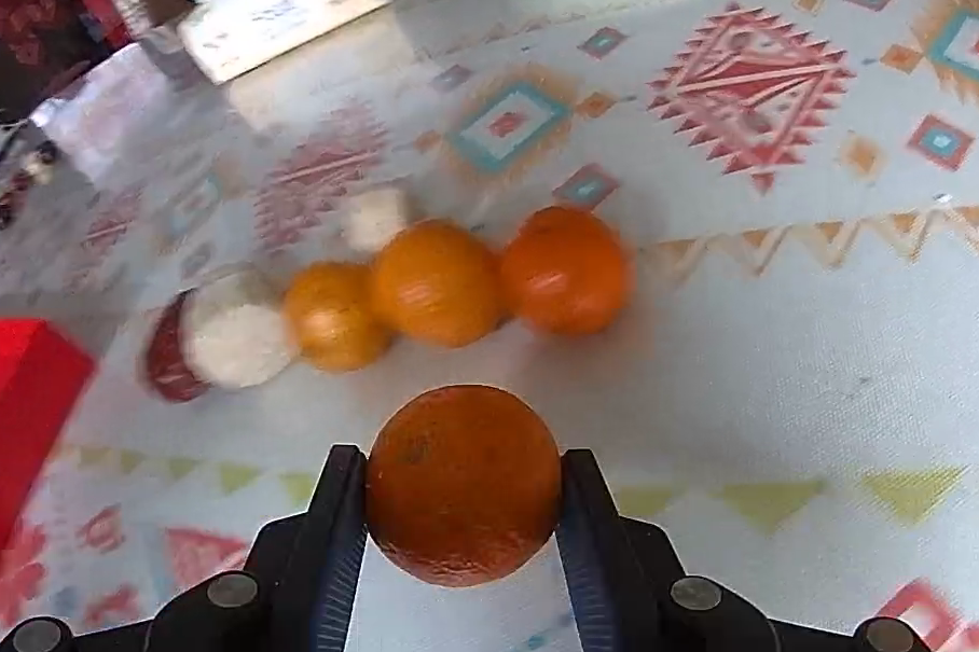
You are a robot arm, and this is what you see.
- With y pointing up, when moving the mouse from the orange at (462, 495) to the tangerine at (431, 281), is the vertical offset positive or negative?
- Positive
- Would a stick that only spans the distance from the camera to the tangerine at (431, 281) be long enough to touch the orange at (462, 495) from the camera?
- Yes
